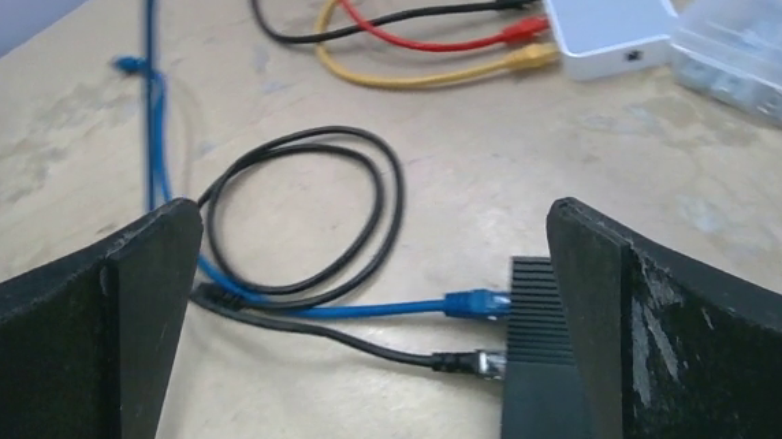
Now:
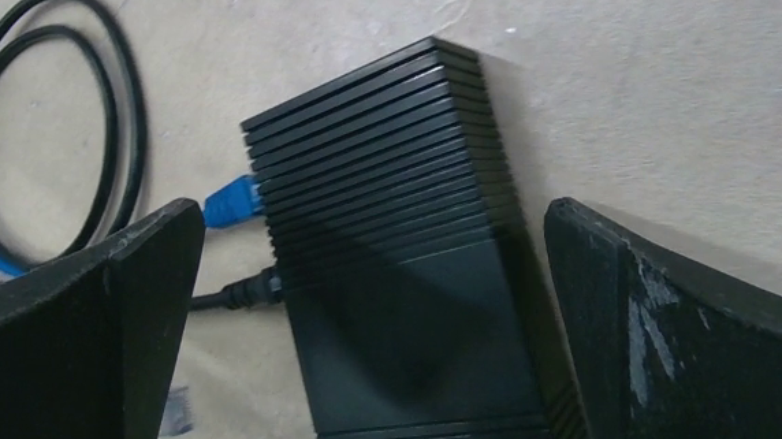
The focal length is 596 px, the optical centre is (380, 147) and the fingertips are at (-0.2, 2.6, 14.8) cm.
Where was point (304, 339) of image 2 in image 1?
[514, 400]
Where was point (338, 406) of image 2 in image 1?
out of view
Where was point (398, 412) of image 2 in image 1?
out of view
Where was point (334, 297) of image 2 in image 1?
[548, 382]
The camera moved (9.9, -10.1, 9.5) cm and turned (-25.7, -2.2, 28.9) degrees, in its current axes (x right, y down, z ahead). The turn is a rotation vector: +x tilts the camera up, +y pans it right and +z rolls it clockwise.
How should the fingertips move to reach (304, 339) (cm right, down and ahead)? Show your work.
Same point in image 1: (514, 400)
Lens distortion: small
Corrected for the turn = (514, 400) rotated by (25.7, 2.2, -28.9) degrees = (566, 35)
Shift in y = 35 − 339 = -304 px
Pixels from centre = 35 − 147 = -112 px
Depth = (focal length × move down − pixels from centre × move ahead) / shift = (596 × (-10.1) − (-112) × 9.5) / (-304) = (-6019.6 − (-1064)) / (-304) = -4955.6 / (-304) = 16.3 cm
Right of the camera = (x − centre x) × depth / focal length = (304 − 380) × 16.3 / 596 = -2.1 cm
Down from the camera = (y − centre y) × depth / focal length = (339 − 147) × 16.3 / 596 = 5.3 cm
From the fingertips = (right, down, depth) − fingertips = (-2.1, 5.3, 16.3) − (-0.2, 2.6, 14.8) = (-1.9, 2.7, 1.5) cm
Would closing now pinch that exact spot? no
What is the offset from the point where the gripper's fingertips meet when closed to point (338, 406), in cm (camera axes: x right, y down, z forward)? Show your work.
Same point in image 1: out of view, so can't triangulate
Depth by eye ≈ 15.4 cm
Right of the camera = (x − centre x) × depth / focal length = (338 − 380) × 15.4 / 596 = -1.1 cm
Down from the camera = (y − centre y) × depth / focal length = (406 − 147) × 15.4 / 596 = 6.7 cm
From the fingertips = (right, down, depth) − fingertips = (-1.1, 6.7, 15.4) − (-0.2, 2.6, 14.8) = (-0.9, 4.1, 0.6) cm
Would closing now pinch that exact spot? no
